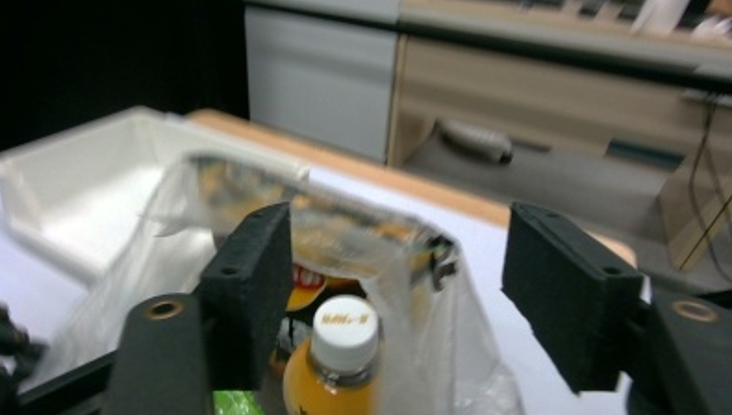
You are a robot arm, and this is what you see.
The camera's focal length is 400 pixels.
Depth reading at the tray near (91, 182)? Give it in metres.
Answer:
That's 0.53 metres.
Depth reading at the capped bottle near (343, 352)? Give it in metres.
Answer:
That's 0.17 metres.
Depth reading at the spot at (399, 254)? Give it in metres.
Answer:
That's 0.21 metres.
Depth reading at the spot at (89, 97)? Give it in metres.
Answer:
That's 1.38 metres.
